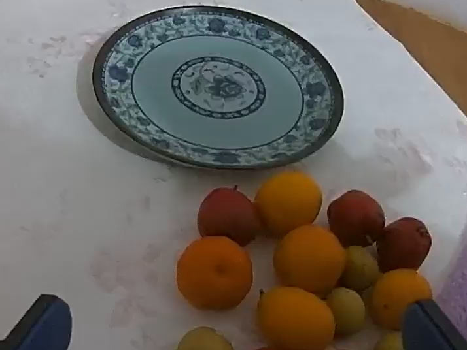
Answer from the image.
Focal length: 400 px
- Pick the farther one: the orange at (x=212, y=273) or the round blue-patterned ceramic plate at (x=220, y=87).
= round blue-patterned ceramic plate
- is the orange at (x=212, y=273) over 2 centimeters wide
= Yes
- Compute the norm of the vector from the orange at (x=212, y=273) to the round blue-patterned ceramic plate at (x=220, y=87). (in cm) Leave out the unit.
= 15.5
